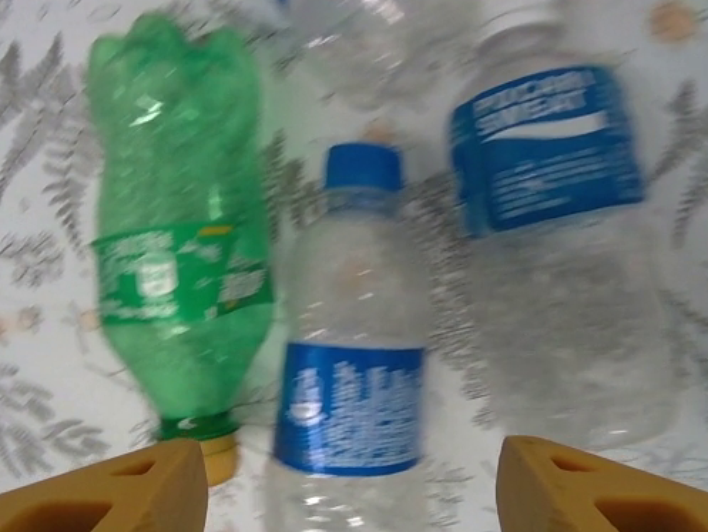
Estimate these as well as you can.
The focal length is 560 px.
> in this photo, which way does the green bottle have to slide to end up at the blue cap located at [363, 167]: right or left?
right
> would the gripper's fingertips end up beyond the blue cap located at [363, 167] after going 6.6 centimetres forward? (yes/no)
No
> Would the fingertips overshoot the level of the green bottle were the gripper moved 20 centimetres forward along its axis? (yes/no)
Yes
